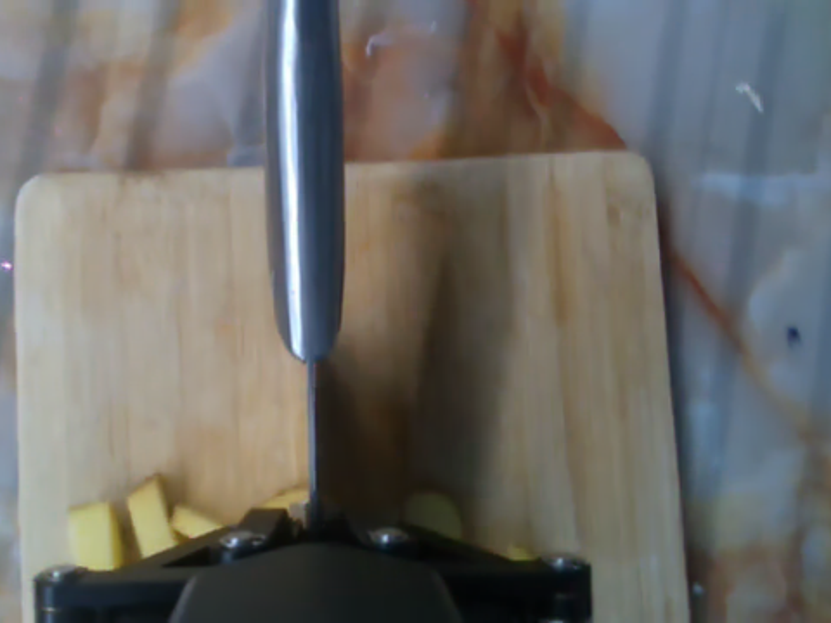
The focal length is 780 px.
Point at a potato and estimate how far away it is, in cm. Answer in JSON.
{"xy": [94, 526], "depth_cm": 27.5}
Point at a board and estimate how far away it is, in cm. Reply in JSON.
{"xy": [494, 381], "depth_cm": 28.7}
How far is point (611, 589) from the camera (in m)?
0.283
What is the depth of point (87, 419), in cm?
27.8
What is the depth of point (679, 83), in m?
0.316
